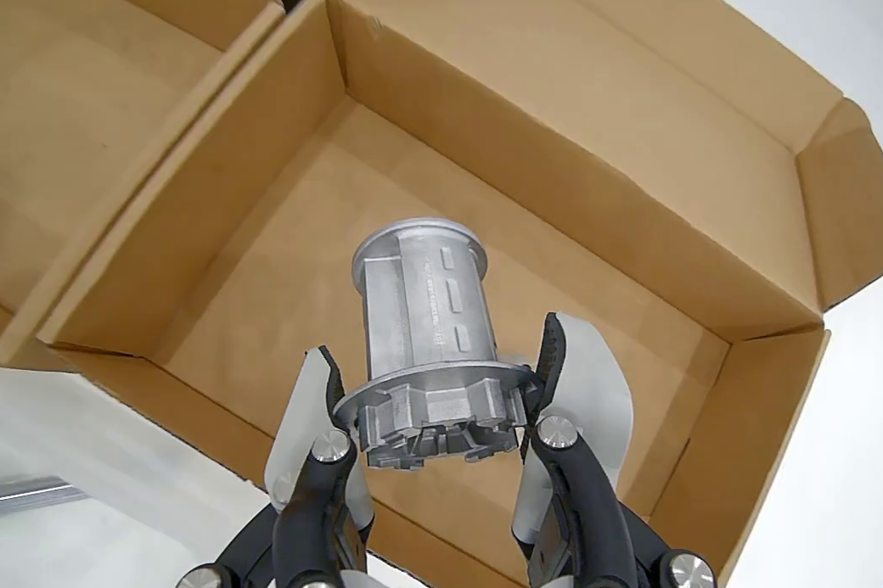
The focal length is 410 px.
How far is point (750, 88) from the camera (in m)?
0.333
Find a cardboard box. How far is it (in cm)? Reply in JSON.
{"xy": [653, 173], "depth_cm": 23.3}
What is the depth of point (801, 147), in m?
0.352
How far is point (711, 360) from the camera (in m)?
0.286
